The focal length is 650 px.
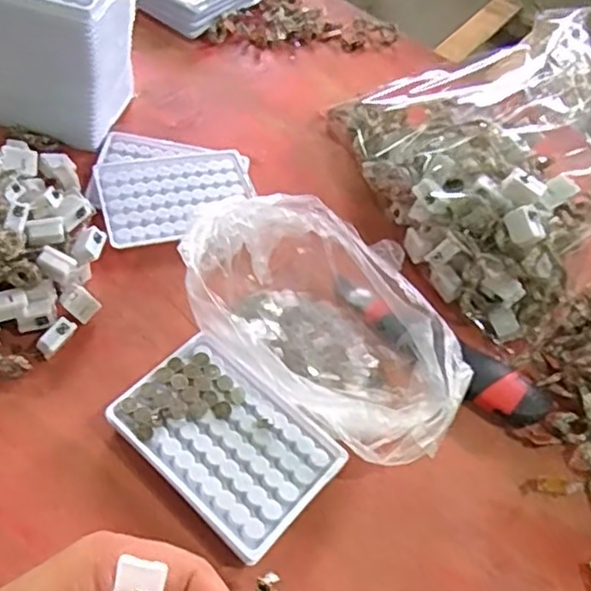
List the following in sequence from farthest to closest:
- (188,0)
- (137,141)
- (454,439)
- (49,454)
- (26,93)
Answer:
(188,0) → (137,141) → (26,93) → (454,439) → (49,454)

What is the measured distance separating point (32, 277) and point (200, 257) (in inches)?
4.70

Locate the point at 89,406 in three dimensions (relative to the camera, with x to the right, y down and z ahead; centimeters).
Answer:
(-13.9, 7.5, 42.0)

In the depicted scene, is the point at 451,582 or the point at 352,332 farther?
the point at 352,332

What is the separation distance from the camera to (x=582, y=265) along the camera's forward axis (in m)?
0.593

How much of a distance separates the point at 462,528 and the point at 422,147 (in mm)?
294

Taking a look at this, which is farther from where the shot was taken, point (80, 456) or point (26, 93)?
point (26, 93)

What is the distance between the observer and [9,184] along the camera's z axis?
0.445m

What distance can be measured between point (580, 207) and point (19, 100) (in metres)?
0.458

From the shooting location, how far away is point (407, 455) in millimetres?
417

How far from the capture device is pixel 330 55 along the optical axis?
2.404ft

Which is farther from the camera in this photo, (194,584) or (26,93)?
(26,93)

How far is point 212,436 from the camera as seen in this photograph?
410mm

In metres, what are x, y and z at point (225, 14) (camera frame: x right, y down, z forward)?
(-0.079, -0.308, 0.704)

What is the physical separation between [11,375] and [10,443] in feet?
0.160

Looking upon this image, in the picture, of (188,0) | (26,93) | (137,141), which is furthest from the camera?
(188,0)

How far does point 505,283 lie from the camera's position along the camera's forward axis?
51.3 cm

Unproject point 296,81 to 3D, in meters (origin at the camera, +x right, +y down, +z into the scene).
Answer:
(-0.001, -0.229, 0.698)

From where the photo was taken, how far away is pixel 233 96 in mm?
651

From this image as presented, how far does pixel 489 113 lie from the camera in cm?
53.4

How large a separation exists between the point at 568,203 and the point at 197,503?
356mm

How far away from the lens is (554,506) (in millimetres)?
459

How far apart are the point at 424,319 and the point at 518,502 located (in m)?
0.134
